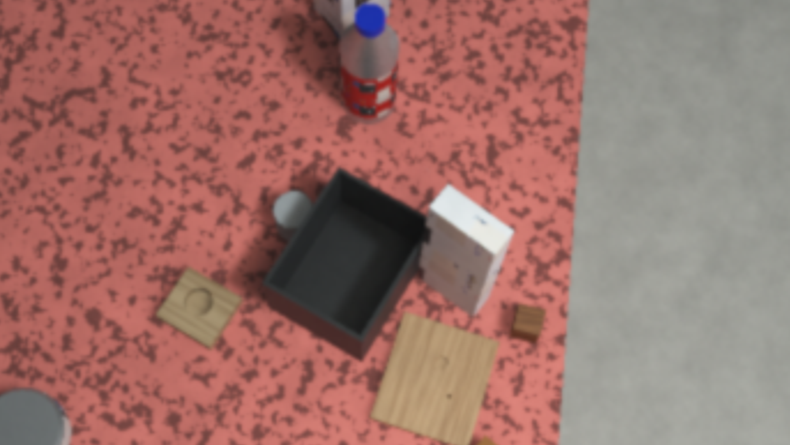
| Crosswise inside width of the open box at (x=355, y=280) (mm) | 102 |
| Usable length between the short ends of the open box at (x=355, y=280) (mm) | 132 |
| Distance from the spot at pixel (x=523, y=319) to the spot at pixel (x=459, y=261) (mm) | 120 |
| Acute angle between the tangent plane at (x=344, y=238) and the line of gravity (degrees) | 90 |
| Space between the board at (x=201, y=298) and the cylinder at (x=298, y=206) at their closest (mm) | 79 |
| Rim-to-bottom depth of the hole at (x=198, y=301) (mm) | 13 |
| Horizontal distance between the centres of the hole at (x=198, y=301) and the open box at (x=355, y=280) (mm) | 156 |
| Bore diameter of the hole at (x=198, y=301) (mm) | 30 |
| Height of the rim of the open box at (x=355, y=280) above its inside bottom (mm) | 78 |
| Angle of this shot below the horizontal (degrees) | 70 |
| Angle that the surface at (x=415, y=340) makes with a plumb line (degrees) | 90 |
